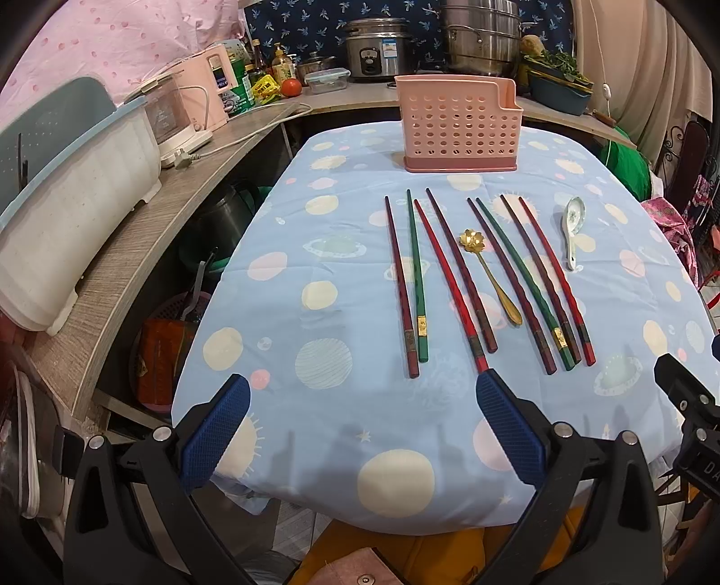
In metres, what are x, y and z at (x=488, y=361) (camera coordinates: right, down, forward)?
(0.101, 0.055, 0.199)

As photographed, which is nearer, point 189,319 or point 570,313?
point 570,313

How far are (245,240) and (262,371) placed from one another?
196mm

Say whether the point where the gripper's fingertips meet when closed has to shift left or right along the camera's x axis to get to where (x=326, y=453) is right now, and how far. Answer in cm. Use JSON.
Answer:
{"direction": "left", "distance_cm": 2.5}

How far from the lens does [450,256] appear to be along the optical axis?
273 millimetres

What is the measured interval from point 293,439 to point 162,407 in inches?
15.73

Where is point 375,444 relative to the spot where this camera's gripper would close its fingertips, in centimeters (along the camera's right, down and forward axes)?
(1.1, 7.3, 4.5)

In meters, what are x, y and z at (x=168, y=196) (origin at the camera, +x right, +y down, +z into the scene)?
(-0.312, -0.155, 0.349)

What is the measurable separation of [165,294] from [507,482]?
773mm

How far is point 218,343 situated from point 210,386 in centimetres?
4.6

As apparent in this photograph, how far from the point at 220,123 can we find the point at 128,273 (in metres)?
0.572

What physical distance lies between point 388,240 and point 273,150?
588mm

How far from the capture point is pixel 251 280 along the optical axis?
293 mm

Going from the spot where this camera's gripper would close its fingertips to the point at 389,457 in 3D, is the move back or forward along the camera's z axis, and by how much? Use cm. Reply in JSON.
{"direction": "forward", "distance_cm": 3.7}

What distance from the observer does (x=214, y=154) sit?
0.423 meters

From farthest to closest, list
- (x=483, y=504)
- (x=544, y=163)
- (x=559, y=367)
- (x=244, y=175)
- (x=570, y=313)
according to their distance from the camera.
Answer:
(x=244, y=175)
(x=544, y=163)
(x=570, y=313)
(x=559, y=367)
(x=483, y=504)

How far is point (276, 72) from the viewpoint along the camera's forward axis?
80.0 centimetres

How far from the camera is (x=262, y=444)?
0.596 feet

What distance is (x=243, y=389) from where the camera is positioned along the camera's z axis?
10.1cm

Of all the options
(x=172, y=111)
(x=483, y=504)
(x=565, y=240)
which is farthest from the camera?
(x=172, y=111)

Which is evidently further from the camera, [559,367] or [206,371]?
[206,371]

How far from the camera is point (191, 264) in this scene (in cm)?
58.4

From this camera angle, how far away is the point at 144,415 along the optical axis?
276 mm

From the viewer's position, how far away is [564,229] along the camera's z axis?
0.269m

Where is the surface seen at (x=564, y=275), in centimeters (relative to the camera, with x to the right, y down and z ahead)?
(21.4, -1.8, 23.4)

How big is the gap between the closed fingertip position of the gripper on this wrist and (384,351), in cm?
9.3
